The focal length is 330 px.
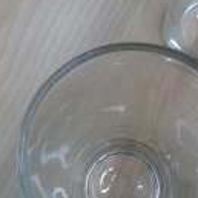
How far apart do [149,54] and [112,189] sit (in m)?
0.11

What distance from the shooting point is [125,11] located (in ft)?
0.76

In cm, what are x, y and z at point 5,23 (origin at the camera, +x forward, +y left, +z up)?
(23.1, 6.5, 5.2)

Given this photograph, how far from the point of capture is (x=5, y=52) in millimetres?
224

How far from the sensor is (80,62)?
9.8 centimetres

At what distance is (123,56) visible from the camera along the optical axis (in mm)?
102

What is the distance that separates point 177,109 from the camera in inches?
4.91

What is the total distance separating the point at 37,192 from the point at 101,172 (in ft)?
0.33

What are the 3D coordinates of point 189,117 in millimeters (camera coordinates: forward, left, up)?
(120, -32, -7)

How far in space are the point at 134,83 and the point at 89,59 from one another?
1.06 inches

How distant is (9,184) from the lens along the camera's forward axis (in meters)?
0.19

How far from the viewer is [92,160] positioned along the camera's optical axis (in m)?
0.19

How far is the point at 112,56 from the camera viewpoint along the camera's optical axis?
0.10 m

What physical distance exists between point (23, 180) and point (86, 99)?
44 mm

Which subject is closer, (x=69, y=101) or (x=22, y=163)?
(x=22, y=163)

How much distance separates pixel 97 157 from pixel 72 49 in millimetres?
77

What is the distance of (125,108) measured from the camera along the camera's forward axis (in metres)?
0.14

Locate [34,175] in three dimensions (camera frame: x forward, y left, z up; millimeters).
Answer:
(93, 18, -22)

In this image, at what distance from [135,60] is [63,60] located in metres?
0.12
